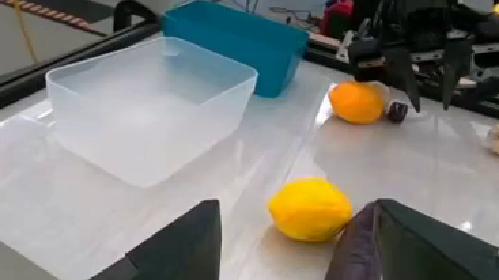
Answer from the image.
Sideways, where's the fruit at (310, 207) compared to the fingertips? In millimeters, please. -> 31 mm to the right
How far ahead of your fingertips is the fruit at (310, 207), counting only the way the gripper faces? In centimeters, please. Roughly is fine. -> 21 cm
